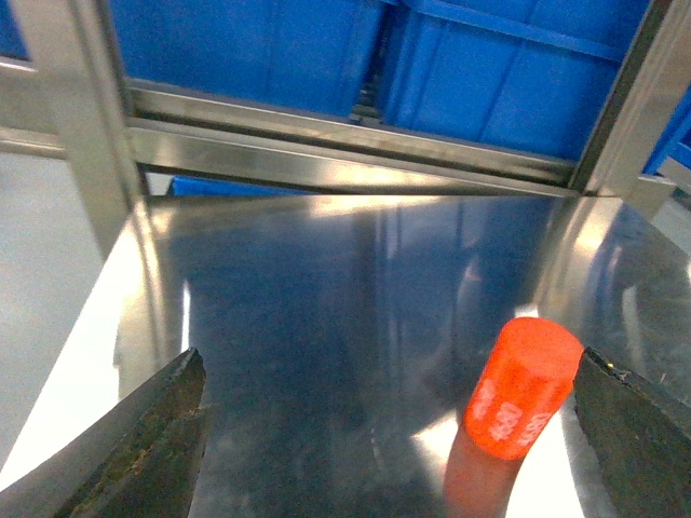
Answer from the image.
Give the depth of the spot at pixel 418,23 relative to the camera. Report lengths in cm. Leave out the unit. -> 51.2
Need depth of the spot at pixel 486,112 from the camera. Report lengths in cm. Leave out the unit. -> 58.8
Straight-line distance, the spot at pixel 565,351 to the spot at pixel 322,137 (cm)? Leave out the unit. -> 40.2
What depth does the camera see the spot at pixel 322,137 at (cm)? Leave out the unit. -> 54.4
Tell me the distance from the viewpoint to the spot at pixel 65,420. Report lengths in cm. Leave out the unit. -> 27.1
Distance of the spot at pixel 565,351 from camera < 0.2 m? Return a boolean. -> False
